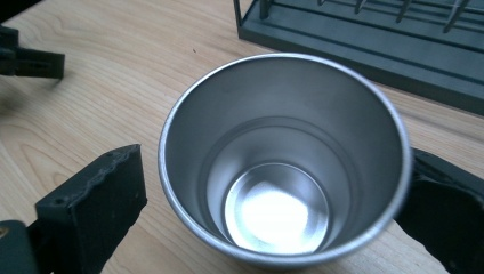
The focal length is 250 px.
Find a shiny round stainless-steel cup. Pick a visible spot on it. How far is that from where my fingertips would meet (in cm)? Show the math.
Where the fingertips would meet: at (261, 151), depth ≈ 11.2 cm
Shiny round stainless-steel cup: at (287, 154), depth ≈ 13.9 cm
Ahead = object depth - fingertip depth = 13.9 - 11.2 = 2.7 cm
Right of the fingertips ≈ 1.7 cm
Down from the fingertips ≈ 0.4 cm
Total distance = sqrt(ahead^2 + right^2 + down^2) = sqrt(2.7^2 + 1.7^2 + 0.4^2) = 3.2 cm
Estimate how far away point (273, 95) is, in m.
0.118
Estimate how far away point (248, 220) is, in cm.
13.8
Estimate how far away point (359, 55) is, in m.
0.193
